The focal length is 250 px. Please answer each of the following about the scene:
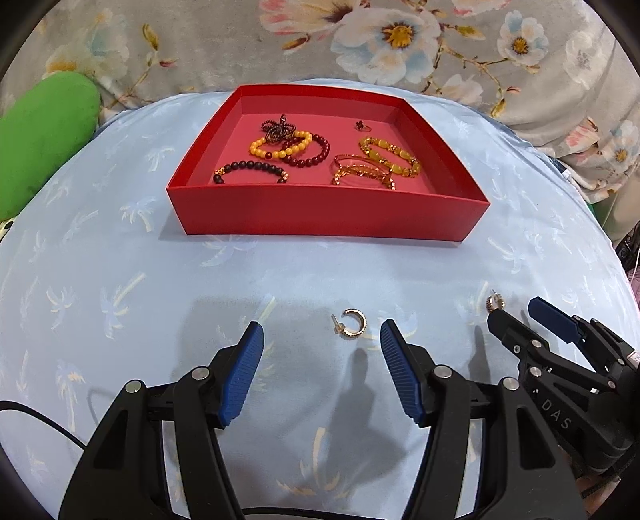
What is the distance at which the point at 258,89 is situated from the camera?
0.898 feet

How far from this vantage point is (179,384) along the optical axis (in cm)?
6.4

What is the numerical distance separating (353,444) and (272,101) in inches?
15.00

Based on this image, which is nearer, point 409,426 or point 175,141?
point 409,426

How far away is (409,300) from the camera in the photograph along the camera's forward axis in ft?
0.514

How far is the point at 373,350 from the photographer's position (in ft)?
0.447

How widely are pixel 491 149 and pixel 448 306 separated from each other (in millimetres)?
374

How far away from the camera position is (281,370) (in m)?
0.125

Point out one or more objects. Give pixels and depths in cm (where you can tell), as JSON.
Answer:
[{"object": "amber bracelet", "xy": [390, 158]}, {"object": "yellow bead bracelet", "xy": [280, 145]}, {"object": "dark red bead bracelet", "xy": [312, 154]}, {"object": "black bead bracelet", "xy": [250, 165]}, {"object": "red tray", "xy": [320, 212], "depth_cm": 16.1}, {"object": "small ring", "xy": [362, 126]}]

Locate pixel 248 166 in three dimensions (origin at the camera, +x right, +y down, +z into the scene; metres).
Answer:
(-0.070, -0.091, 0.222)

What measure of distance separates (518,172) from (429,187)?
284mm

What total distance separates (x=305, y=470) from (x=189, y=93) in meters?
0.577

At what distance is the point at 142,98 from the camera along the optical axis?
34.1 cm

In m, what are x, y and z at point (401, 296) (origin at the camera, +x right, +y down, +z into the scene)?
(0.055, 0.025, 0.158)

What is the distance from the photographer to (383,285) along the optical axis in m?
0.162

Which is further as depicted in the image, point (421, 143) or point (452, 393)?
point (421, 143)

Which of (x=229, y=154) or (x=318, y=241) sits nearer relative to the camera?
(x=318, y=241)

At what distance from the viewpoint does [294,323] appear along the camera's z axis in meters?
0.141
